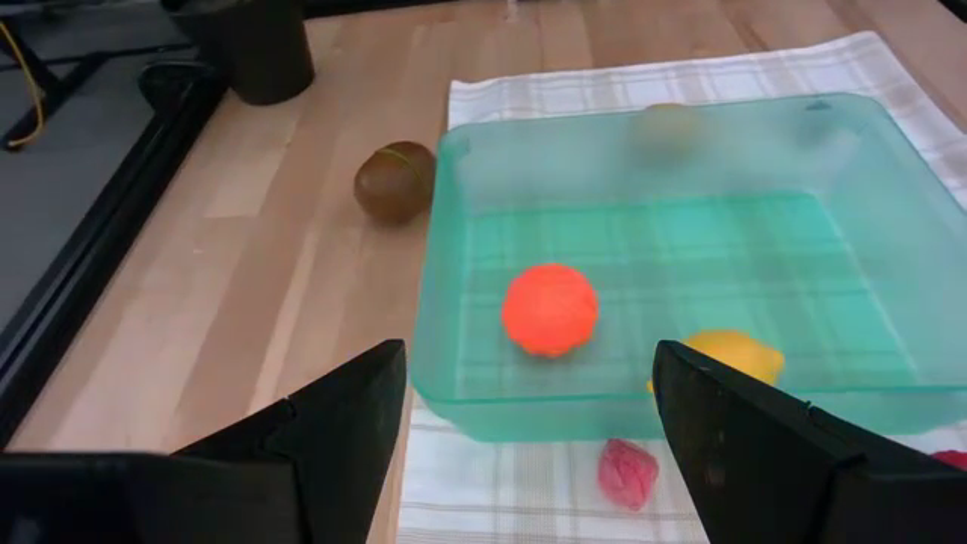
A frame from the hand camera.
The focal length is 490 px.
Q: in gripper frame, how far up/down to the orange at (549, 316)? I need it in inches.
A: Down by 2.0 inches.
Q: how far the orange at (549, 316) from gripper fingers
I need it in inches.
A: Approximately 5.8 inches.
